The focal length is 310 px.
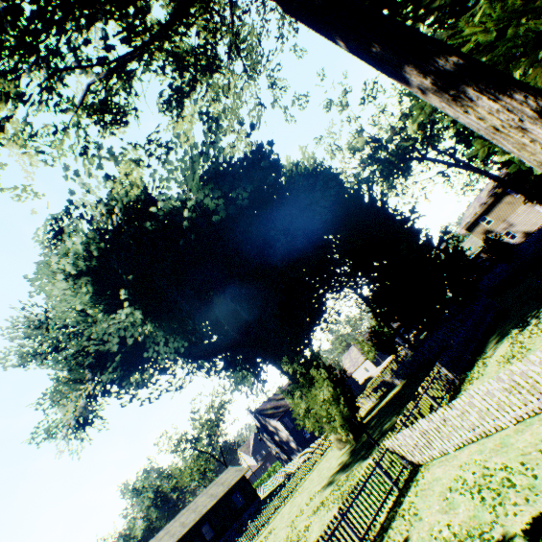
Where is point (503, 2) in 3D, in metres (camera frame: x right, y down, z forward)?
(4.94, -5.75, 6.84)

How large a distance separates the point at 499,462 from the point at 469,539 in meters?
2.36

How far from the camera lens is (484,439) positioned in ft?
32.2

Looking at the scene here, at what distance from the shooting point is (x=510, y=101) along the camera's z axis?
368 centimetres

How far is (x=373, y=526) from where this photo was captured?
10705mm

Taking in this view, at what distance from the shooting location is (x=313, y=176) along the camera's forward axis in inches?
1346

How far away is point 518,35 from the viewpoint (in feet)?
21.6

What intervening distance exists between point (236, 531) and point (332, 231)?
139ft

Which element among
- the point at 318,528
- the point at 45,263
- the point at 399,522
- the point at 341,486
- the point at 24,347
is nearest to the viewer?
the point at 399,522

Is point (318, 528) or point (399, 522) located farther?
point (318, 528)

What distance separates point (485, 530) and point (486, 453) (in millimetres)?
2861

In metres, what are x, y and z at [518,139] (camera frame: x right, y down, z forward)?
(2.89, -1.54, 3.75)

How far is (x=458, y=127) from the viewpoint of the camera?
29.5 feet

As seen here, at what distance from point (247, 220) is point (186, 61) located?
18.4 m

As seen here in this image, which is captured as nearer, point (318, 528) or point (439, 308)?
point (318, 528)

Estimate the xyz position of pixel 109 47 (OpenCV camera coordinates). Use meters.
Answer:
(-3.44, -4.75, 6.41)

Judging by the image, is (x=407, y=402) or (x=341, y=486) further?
(x=407, y=402)

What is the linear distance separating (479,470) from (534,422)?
1.97 metres

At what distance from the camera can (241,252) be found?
2519cm

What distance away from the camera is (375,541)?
397 inches

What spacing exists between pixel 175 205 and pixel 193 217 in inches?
72.9

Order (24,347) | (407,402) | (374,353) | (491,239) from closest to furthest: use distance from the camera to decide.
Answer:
1. (407,402)
2. (24,347)
3. (491,239)
4. (374,353)

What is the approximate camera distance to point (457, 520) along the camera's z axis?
7774 mm
